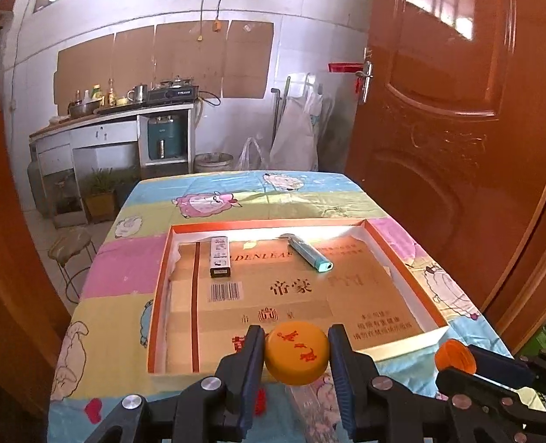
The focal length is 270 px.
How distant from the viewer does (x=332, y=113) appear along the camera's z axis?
5.269 feet

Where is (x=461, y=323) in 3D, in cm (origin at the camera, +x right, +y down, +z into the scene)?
(24.4, 12.5, 26.4)

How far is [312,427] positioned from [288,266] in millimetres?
206

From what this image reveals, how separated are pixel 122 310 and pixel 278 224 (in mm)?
241

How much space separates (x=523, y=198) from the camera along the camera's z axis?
38.2 cm

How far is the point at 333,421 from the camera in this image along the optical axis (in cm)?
16.8

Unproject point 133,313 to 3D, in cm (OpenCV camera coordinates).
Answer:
(-15.8, 9.5, 25.5)

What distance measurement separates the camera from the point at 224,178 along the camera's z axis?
0.615 meters

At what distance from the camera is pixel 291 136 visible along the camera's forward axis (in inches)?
58.66

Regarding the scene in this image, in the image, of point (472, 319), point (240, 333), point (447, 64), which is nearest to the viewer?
point (240, 333)

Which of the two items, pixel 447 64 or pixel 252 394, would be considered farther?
pixel 447 64

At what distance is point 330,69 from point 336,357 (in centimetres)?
184.3

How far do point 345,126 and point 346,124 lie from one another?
0.050ft

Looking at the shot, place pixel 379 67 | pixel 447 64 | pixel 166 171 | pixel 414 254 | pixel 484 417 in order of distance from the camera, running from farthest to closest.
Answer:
pixel 166 171 > pixel 379 67 > pixel 447 64 > pixel 414 254 > pixel 484 417

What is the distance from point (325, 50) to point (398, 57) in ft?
4.561

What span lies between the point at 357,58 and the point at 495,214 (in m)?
2.019

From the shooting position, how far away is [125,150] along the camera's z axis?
1.695 metres

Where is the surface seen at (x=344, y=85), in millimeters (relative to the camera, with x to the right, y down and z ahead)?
(479, -1004, 1702)

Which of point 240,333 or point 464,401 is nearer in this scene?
point 464,401

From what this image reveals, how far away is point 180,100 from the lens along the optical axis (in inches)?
54.86

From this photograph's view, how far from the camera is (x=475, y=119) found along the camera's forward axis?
0.486 meters

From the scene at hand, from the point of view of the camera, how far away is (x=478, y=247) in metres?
0.514

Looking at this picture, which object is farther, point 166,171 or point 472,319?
point 166,171
